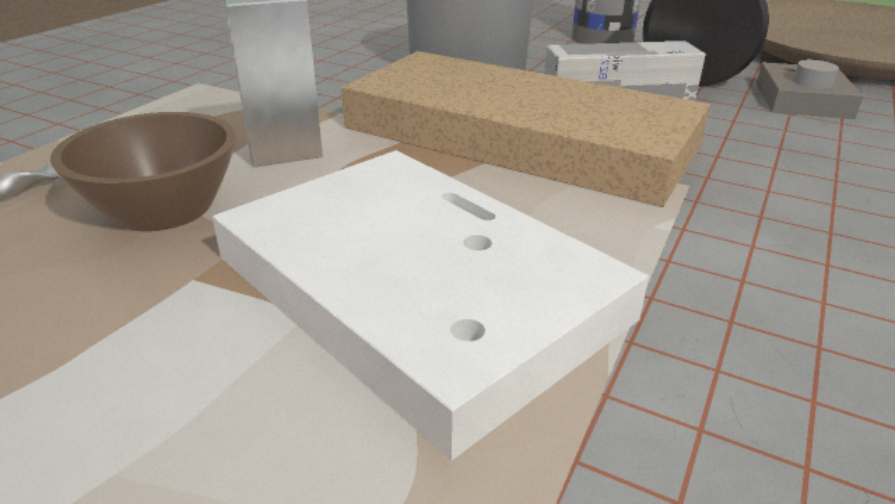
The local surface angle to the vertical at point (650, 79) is 0°.
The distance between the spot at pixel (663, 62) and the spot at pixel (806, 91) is 10 cm.
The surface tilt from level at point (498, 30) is 88°.
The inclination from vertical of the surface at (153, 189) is 21°.
